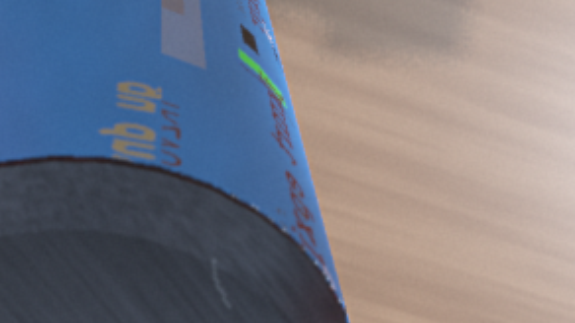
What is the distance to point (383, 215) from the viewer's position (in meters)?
0.244

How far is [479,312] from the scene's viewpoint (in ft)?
0.864

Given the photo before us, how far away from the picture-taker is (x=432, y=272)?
0.836ft

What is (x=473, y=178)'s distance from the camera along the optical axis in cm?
24.1

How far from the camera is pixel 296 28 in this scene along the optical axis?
0.215 meters

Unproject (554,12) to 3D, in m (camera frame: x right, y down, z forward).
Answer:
(0.059, -0.033, 0.221)

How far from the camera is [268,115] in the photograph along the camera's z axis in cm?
10.4

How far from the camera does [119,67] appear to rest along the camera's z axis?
0.307 ft

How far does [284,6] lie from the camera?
21.2 cm
